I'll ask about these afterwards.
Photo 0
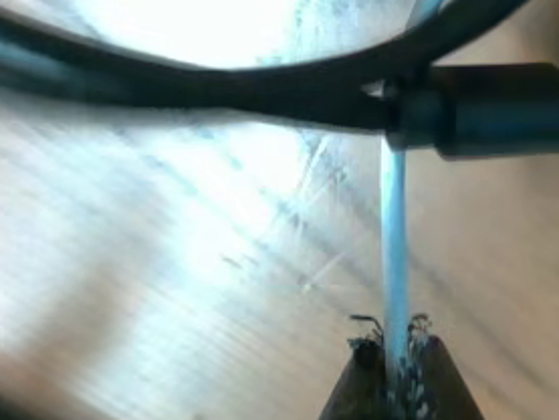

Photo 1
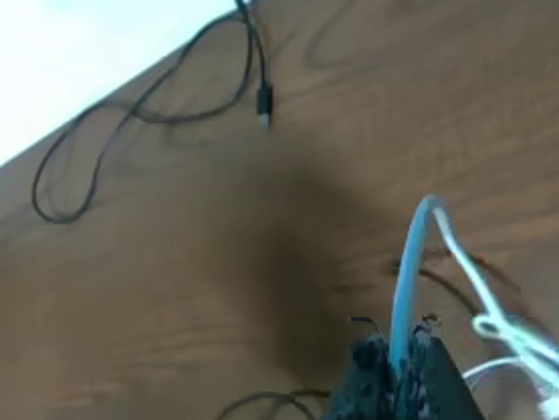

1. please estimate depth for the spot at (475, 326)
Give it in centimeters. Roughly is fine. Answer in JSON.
{"value_cm": 48}
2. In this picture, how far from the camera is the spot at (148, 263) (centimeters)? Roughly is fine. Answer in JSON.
{"value_cm": 74}
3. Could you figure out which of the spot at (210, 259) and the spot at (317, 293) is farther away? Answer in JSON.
{"value": "spot at (210, 259)"}
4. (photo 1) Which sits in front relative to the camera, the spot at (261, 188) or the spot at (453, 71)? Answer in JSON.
{"value": "spot at (453, 71)"}
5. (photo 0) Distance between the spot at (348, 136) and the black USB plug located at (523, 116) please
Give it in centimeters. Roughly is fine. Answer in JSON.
{"value_cm": 5}
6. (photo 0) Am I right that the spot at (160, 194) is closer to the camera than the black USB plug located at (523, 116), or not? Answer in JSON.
{"value": false}
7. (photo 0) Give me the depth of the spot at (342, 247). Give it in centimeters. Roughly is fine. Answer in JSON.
{"value_cm": 16}
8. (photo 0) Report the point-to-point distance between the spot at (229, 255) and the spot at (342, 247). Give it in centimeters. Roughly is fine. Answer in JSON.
{"value_cm": 3}
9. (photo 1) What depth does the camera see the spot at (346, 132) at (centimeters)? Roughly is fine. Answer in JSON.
{"value_cm": 59}
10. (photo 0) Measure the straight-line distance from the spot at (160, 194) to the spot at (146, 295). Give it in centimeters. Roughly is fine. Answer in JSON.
{"value_cm": 4}
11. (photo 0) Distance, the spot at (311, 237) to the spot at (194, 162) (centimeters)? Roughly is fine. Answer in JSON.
{"value_cm": 3}
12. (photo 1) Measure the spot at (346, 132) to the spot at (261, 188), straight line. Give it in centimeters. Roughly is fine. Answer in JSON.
{"value_cm": 11}
